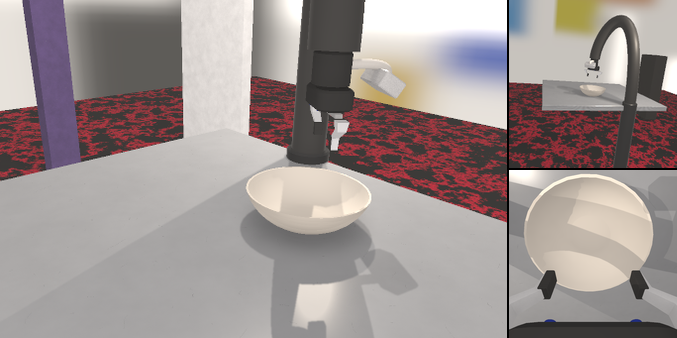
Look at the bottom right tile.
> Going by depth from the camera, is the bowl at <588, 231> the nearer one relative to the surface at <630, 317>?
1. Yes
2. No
1
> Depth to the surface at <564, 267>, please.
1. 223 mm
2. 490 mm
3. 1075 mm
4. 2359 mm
1
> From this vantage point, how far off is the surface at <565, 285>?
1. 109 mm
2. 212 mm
2
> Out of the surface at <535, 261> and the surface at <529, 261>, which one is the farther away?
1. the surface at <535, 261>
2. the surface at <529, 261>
2
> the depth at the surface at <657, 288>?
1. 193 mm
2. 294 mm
2
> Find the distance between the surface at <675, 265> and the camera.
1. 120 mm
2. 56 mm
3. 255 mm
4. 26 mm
3
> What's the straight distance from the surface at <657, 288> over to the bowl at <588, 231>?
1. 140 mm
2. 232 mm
2
